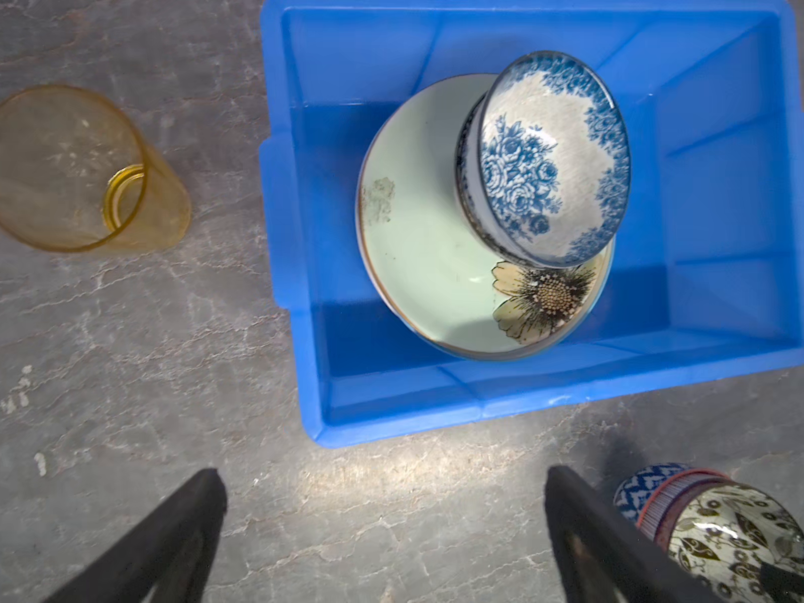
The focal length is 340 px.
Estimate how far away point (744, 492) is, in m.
0.26
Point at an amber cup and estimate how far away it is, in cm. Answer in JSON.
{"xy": [66, 166], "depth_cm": 22.2}
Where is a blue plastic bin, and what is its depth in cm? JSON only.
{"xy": [723, 157], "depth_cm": 27.6}
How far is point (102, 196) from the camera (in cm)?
25.8
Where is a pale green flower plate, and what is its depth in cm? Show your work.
Pixel: (421, 249)
Edge pixels: (389, 117), (551, 344)
Apparent span = sqrt((551 - 389)^2 + (344 - 117)^2) = 279 px
Physical span ≈ 20.0 cm
Depth = focal length * physical span / apparent span = 340 * 20.0 / 279 = 24.4 cm
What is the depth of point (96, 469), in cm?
26.8
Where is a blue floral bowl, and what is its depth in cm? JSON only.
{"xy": [545, 166], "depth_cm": 24.6}
